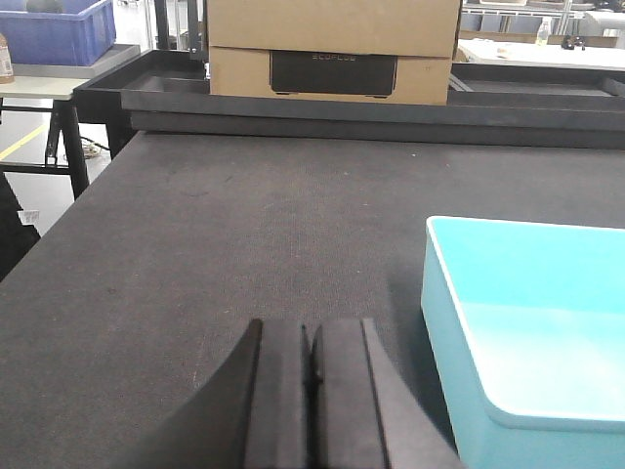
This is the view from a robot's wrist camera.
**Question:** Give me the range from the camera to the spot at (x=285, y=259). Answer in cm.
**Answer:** 59.0

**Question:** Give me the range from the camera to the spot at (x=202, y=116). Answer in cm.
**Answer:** 94.7

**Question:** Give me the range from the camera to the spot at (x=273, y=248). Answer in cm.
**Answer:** 61.0

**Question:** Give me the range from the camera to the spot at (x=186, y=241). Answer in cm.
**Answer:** 61.8

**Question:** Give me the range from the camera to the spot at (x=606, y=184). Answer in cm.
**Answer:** 81.2

